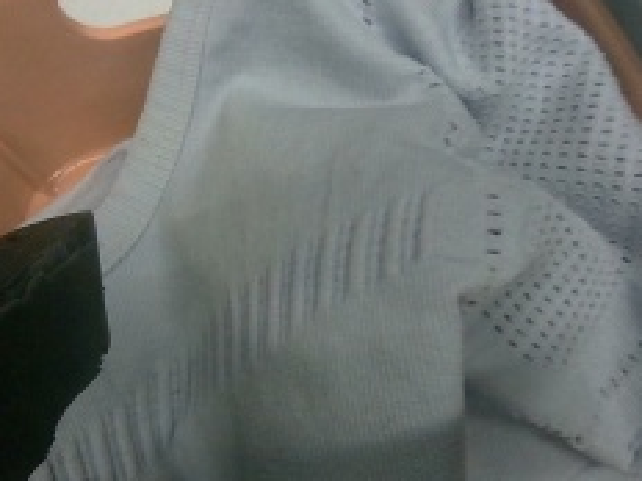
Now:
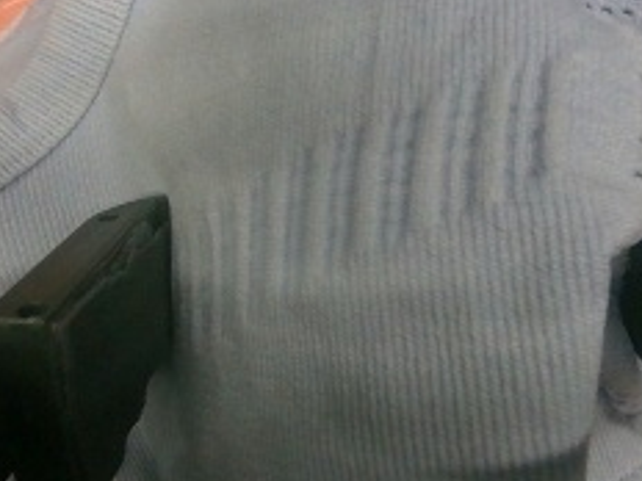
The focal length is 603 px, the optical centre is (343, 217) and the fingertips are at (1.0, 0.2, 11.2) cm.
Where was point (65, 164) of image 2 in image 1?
[129, 270]
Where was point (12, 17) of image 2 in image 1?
[84, 173]
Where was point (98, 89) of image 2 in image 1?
[151, 218]
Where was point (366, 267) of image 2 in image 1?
[325, 318]
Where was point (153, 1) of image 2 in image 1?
[191, 159]
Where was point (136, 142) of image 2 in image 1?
[181, 252]
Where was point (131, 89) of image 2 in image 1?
[176, 217]
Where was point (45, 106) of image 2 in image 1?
[116, 230]
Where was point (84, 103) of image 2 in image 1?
[142, 227]
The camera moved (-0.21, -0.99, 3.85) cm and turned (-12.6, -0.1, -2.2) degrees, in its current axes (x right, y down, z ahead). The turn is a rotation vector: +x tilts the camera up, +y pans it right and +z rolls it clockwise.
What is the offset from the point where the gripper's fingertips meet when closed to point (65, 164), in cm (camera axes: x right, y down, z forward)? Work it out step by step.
Match in image 1: (129, 270)
Lens distortion: small
Without the rotation = (129, 270) rotated by (12.6, 0.1, 2.2) degrees = (129, 128)
Disparity in x = 129 - 65 = 64 px
Pixels from centre = 129 - 343 = -214 px
Depth = (focal length * move right - pixels from centre * move ahead) / disparity = (603 * (-0.21) - (-214) * 3.85) / 64 = (-126.63 - (-823.9)) / 64 = 697.27 / 64 = 10.9 cm
Right of the camera = (x - centre x) * depth / focal length = (65 - 343) * 10.9 / 603 = -5.0 cm
Down from the camera = (y - centre y) * depth / focal length = (164 - 217) * 10.9 / 603 = -1.0 cm
Offset = (right, down, depth) - fingertips = (-5.0, -1.0, 10.9) - (1.0, 0.2, 11.2) = (-6.0, -1.2, -0.3) cm
Is that point where the fingertips would close? no
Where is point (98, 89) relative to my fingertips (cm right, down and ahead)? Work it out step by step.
Match in image 1: (151, 218)
Lens distortion: small
Without the rotation = (151, 218) rotated by (12.6, 0.1, 2.2) degrees = (150, 76)
Disparity in x = 150 - 98 = 52 px
Pixels from centre = 150 - 343 = -193 px
Depth = (focal length * move right - pixels from centre * move ahead) / disparity = (603 * (-0.21) - (-193) * 3.85) / 52 = (-126.63 - (-743.05)) / 52 = 616.42 / 52 = 11.9 cm
Right of the camera = (x - centre x) * depth / focal length = (98 - 343) * 11.9 / 603 = -4.8 cm
Down from the camera = (y - centre y) * depth / focal length = (89 - 217) * 11.9 / 603 = -2.5 cm
Offset = (right, down, depth) - fingertips = (-4.8, -2.5, 11.9) - (1.0, 0.2, 11.2) = (-5.8, -2.7, 0.7) cm
Is that point where the fingertips would close? no
